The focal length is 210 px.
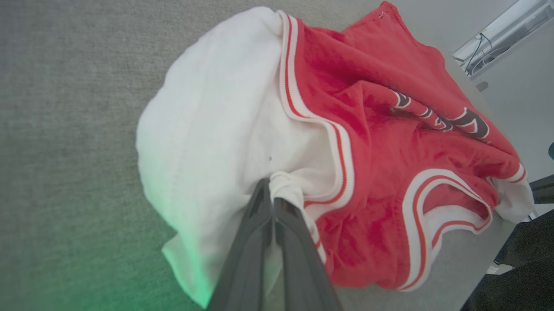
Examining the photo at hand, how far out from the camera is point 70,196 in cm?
7.3

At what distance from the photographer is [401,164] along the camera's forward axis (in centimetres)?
15.3

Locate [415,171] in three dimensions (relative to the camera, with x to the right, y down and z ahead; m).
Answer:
(0.106, 0.017, 0.159)

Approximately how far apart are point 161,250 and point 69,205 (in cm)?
3.6

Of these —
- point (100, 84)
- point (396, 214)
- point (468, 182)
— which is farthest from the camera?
point (468, 182)

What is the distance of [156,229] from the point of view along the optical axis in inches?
3.20

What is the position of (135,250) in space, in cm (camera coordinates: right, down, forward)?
(-5.2, 3.7, 7.6)

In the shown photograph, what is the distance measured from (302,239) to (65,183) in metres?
0.086

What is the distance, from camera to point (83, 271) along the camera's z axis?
6.8 centimetres

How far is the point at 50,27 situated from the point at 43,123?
0.174 ft

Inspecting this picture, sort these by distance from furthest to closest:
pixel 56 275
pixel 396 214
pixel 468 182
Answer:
pixel 468 182 → pixel 396 214 → pixel 56 275

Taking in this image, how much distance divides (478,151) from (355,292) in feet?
0.618

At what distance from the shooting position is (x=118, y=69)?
0.097 meters

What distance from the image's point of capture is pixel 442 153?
0.624 ft

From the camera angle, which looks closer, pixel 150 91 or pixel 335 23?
pixel 150 91

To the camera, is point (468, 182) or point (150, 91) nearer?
point (150, 91)

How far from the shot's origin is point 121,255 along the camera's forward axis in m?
0.074

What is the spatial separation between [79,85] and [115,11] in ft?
0.173

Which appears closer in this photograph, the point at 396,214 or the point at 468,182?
the point at 396,214

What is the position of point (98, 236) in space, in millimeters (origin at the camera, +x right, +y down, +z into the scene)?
(-63, 31, 73)

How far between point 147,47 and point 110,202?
7.9 cm

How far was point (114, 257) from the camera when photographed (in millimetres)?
73

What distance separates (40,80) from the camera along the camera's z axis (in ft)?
0.270
